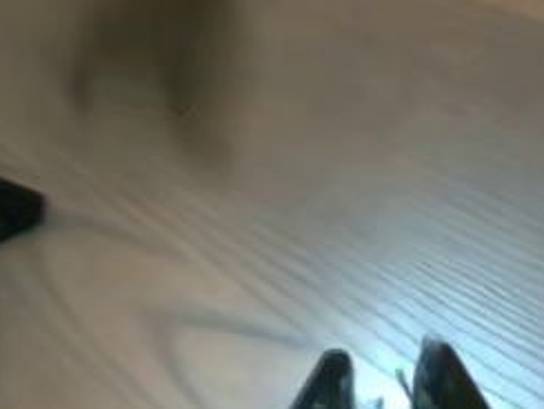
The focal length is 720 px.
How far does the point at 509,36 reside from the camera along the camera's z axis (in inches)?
11.93

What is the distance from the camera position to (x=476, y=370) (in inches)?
12.39

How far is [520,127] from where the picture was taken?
0.301 meters

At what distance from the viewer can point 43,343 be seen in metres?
0.466

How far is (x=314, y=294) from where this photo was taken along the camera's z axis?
360mm

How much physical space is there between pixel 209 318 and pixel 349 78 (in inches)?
5.84

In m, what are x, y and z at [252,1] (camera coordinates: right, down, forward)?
(-0.009, -0.107, 0.379)

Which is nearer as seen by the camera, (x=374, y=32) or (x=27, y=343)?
(x=374, y=32)

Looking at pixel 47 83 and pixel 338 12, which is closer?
pixel 338 12

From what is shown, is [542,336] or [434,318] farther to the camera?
[434,318]

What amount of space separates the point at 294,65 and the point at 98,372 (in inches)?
8.42

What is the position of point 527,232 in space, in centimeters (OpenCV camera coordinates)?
(11.0, 1.2, 30.1)

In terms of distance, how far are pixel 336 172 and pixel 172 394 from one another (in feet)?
0.517

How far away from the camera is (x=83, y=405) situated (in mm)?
448

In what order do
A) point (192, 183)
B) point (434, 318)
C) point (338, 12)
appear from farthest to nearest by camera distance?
point (192, 183) → point (338, 12) → point (434, 318)

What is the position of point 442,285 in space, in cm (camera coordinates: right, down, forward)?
(7.8, 3.7, 32.3)

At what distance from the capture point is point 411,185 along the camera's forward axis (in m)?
0.330

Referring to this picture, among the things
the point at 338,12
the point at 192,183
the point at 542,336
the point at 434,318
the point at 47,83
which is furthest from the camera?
the point at 47,83

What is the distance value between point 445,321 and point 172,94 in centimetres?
19.5

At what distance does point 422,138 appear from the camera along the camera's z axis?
326 mm

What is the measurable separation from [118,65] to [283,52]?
112 mm

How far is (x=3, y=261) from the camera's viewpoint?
1.597 ft

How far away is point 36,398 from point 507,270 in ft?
1.008
